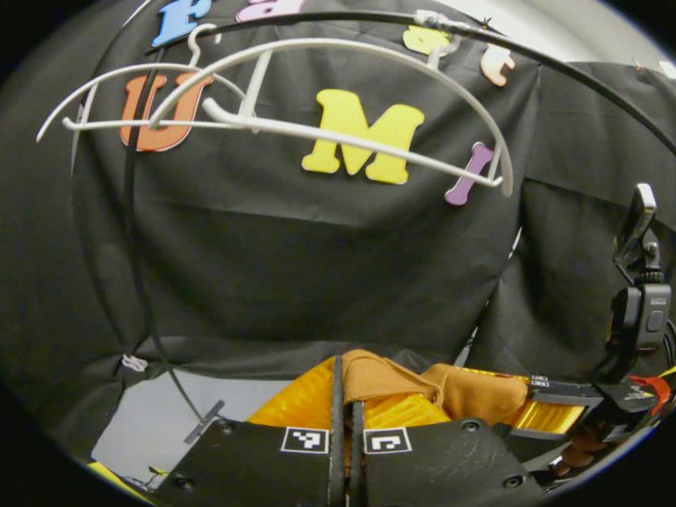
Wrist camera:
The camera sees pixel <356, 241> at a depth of 80.6 cm.
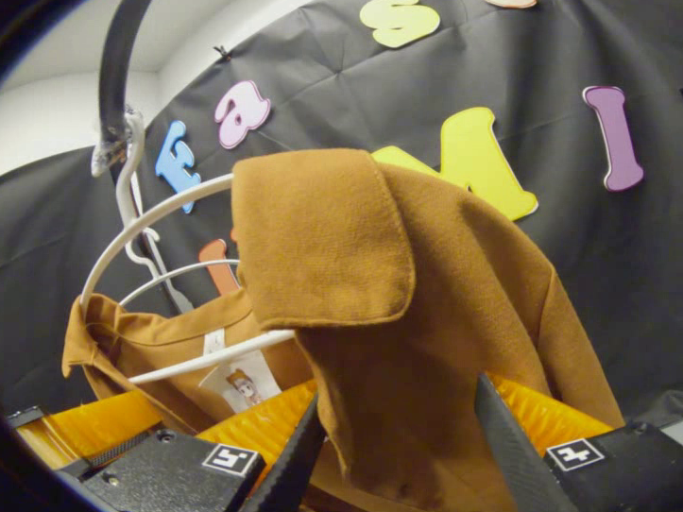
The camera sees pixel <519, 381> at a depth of 11.2 cm.
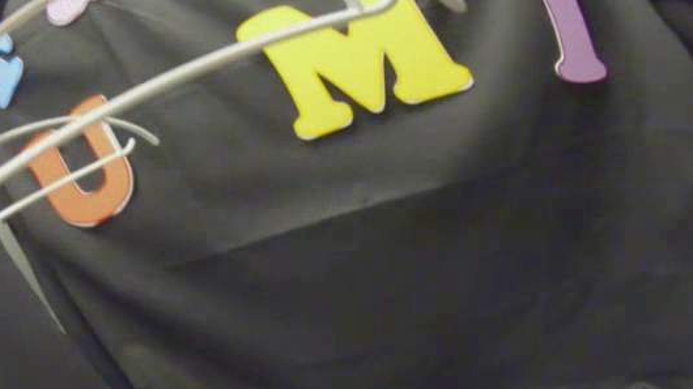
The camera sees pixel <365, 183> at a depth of 77.3 cm.
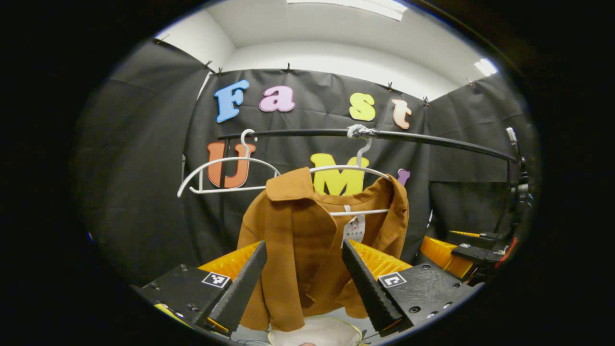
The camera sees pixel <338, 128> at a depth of 83.0 cm.
